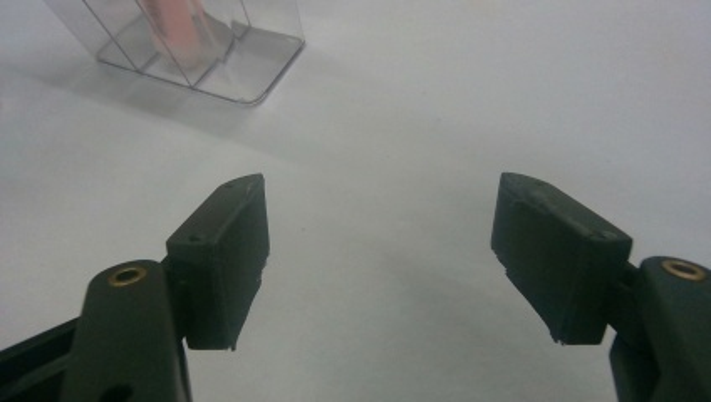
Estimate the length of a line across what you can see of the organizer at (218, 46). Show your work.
Actual size ≈ 12.9 cm
Opposite edges: (89, 51), (299, 51)
Size in pixels = 299 − 89 = 210 px
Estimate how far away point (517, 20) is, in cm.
20.8
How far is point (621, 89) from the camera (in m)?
0.175
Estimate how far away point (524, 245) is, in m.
0.085
